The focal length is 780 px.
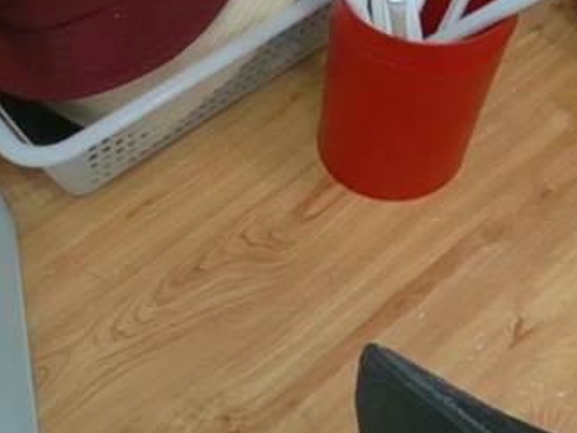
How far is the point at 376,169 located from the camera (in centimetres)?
54.9

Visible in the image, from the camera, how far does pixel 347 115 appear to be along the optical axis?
1.727 ft

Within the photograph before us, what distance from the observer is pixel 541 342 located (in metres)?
0.52

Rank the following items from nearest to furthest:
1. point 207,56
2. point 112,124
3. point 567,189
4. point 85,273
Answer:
point 112,124
point 207,56
point 85,273
point 567,189

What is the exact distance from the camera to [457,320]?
528mm

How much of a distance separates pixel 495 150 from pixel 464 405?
50.5 cm

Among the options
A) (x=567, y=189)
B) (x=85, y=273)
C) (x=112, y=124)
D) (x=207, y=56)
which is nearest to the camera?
(x=112, y=124)

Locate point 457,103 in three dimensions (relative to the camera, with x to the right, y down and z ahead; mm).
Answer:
(97, -67, 496)

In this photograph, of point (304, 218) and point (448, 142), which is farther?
point (304, 218)

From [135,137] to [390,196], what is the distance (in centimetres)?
18.4

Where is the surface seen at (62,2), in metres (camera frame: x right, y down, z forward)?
(-0.138, -0.130, 0.463)

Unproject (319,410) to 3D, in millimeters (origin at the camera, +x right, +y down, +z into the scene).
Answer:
(17, 122, 490)

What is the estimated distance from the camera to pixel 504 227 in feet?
1.86

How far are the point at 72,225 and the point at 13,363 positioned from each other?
14.2 centimetres

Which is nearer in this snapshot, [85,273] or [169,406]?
[169,406]

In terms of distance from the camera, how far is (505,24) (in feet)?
1.51

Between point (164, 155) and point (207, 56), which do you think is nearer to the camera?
point (207, 56)

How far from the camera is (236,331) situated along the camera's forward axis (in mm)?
516

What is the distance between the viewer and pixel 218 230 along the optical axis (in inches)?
21.95

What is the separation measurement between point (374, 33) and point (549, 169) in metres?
0.20

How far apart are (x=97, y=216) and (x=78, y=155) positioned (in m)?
0.10

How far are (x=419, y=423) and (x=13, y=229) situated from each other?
1.556 ft

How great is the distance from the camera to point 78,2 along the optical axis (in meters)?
0.46
